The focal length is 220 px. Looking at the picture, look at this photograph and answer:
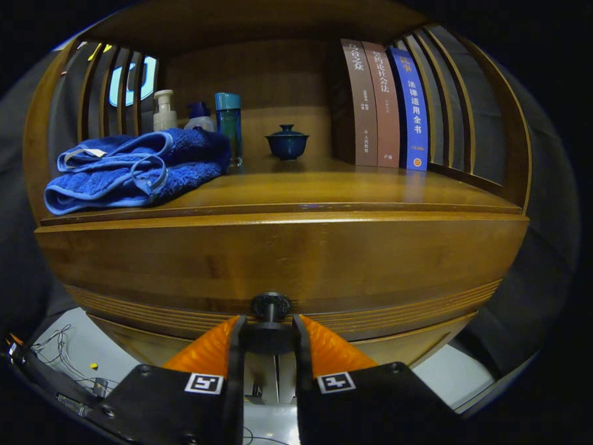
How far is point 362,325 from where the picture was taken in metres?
0.14

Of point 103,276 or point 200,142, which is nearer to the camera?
point 103,276

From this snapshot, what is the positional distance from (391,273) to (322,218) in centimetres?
6.3

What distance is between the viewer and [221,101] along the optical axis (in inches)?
10.48

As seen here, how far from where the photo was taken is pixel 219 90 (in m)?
0.37

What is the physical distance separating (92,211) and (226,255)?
13.5cm

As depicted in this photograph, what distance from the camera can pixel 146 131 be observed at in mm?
323

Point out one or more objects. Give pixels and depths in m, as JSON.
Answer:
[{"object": "teal bottle", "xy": [228, 124], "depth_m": 0.291}, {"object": "small lidded cup", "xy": [287, 142], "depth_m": 0.317}, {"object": "folded blue towel", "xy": [134, 167], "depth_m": 0.109}, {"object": "pump bottle", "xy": [165, 109], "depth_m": 0.273}, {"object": "drawer", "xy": [280, 266], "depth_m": 0.121}, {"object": "worktop", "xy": [345, 187], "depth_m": 0.160}]

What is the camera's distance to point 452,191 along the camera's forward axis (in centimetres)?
16.6

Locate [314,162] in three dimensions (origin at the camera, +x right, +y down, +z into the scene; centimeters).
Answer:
(3.0, -10.4, 31.7)

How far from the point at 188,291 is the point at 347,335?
124 mm

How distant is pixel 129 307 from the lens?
0.425 ft

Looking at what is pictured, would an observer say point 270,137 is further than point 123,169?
Yes

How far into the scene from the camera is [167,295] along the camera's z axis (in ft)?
0.42

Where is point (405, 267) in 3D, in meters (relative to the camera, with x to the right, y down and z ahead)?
(0.073, 0.032, 0.126)

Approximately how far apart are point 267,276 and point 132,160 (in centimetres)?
14.6

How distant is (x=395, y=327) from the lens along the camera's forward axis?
14.2 centimetres
